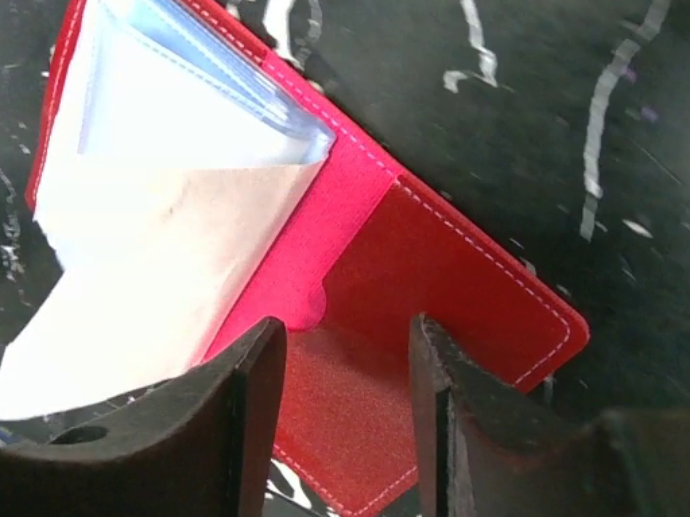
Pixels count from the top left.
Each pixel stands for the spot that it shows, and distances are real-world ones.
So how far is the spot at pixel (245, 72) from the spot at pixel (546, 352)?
around 9.9 centimeters

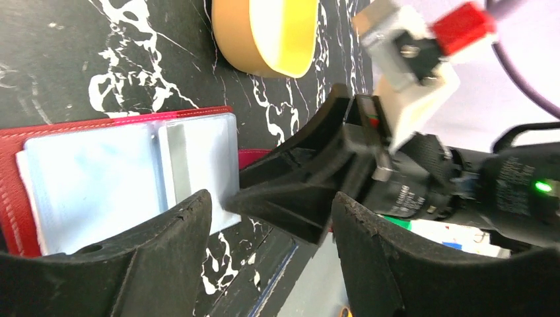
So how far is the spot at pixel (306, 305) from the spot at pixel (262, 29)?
around 40.8 centimeters

